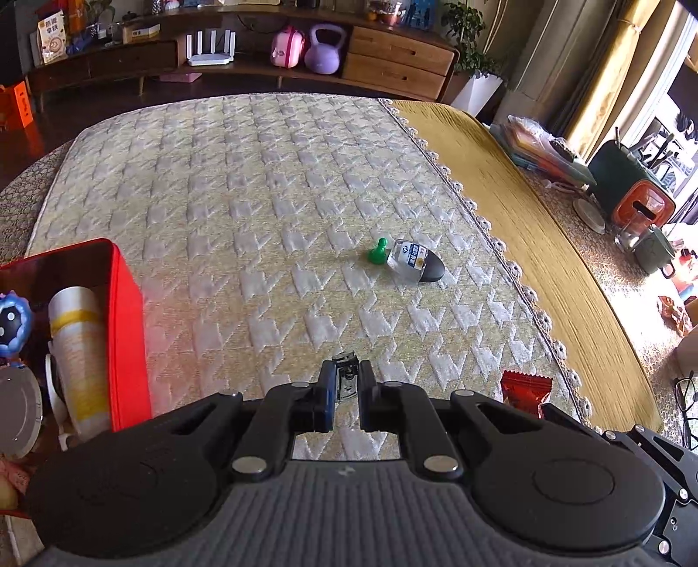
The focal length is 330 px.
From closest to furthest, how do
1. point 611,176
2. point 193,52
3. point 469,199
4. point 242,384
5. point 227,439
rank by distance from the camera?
point 227,439
point 242,384
point 469,199
point 611,176
point 193,52

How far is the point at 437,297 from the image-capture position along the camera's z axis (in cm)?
28.7

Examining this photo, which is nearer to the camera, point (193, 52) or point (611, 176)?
point (611, 176)

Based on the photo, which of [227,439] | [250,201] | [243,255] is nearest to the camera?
[227,439]

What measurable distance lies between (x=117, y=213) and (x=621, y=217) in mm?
787

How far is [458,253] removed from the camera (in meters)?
0.33

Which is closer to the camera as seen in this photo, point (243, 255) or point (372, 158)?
point (243, 255)

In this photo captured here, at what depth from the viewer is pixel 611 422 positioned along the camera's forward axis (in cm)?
24.4

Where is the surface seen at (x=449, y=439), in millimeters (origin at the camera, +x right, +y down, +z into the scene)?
(24, 34, 66)

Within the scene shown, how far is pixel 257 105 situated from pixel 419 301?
37.8cm

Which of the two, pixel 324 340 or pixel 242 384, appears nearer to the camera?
pixel 242 384

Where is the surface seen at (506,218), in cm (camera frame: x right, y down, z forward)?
(21.4, -9.6, 39.0)

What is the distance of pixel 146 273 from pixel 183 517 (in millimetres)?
250

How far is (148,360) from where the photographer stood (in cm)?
20.2

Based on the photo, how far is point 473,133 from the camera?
1.686 feet

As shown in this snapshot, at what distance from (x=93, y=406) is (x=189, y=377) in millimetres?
79

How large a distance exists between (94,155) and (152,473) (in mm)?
433

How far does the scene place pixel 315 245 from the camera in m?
0.29

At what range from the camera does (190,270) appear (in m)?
0.25

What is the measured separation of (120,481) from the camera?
0.04 meters

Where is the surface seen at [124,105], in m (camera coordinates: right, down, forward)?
(-1.158, -0.971, 1.207)

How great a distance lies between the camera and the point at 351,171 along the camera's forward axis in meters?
0.37

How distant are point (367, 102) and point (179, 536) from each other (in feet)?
1.94
